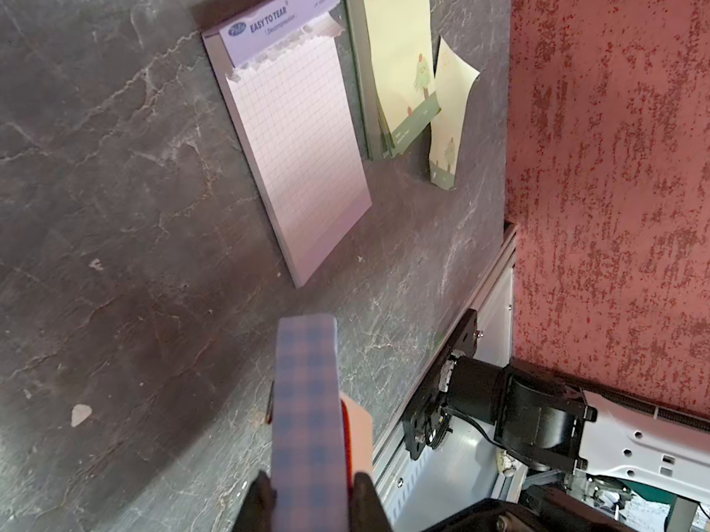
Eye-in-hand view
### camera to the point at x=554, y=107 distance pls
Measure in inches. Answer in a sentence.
From the viewpoint of this photo, the point at x=554, y=107 is 24.9 inches away.

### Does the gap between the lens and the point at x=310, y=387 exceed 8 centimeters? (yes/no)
yes

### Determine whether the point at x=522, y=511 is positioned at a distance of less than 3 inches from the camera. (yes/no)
no

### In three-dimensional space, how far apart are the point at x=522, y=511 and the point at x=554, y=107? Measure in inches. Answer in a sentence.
The distance separating the point at x=522, y=511 and the point at x=554, y=107 is roughly 22.5 inches.

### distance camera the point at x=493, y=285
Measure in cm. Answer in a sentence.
Relative to the camera, the point at x=493, y=285 sits at a depth of 68.5 centimeters.

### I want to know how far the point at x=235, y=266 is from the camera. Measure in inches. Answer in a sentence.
The point at x=235, y=266 has a depth from the camera of 9.0 inches.

